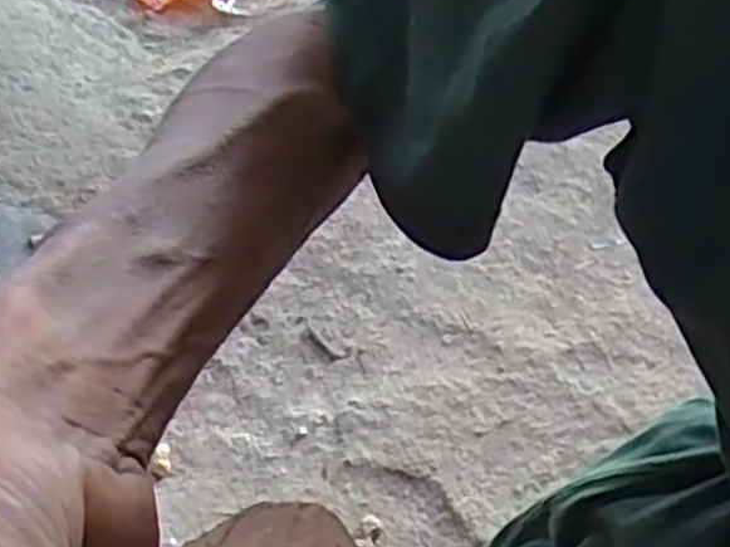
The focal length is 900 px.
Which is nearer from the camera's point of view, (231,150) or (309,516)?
(309,516)

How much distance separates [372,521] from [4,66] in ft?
2.156

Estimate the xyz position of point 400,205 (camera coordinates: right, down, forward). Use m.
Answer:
(0.012, -0.023, 0.303)

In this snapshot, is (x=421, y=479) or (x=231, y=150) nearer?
(x=231, y=150)

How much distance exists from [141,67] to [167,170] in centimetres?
83.8

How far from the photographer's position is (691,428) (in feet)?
1.311

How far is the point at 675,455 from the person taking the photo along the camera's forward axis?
394 mm

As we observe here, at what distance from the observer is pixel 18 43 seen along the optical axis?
3.394ft

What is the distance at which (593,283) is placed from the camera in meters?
0.864

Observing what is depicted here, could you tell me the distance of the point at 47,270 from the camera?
8.39 inches

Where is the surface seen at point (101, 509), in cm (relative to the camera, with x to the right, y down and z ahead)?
(-5.5, 4.9, 18.6)

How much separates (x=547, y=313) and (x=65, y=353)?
0.669 metres

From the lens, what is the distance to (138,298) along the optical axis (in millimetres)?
231

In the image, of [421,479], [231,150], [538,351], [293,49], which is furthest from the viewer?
[538,351]

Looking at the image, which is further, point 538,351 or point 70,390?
point 538,351

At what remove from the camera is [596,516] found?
15.56 inches

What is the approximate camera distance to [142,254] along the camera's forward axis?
0.239 metres

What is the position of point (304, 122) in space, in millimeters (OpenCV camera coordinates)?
(-21, -52, 311)

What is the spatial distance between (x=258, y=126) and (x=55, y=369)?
0.398ft

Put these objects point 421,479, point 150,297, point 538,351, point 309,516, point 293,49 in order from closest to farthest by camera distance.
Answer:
point 309,516 → point 150,297 → point 293,49 → point 421,479 → point 538,351

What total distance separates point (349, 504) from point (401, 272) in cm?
23.8

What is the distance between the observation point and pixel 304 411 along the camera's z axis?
746mm

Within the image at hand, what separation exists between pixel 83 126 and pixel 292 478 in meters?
0.453
